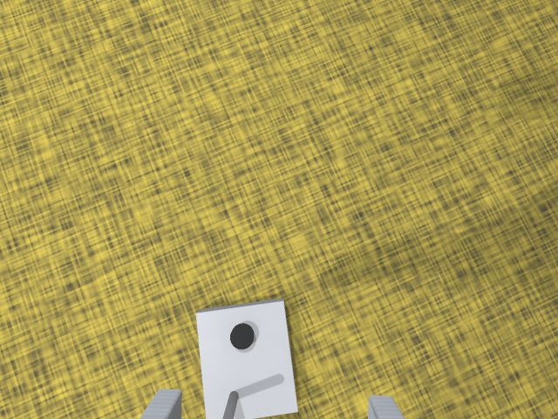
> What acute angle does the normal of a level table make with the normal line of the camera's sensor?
8°
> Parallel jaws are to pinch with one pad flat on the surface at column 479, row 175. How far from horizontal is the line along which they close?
90°
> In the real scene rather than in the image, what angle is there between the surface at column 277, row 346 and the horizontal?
0°
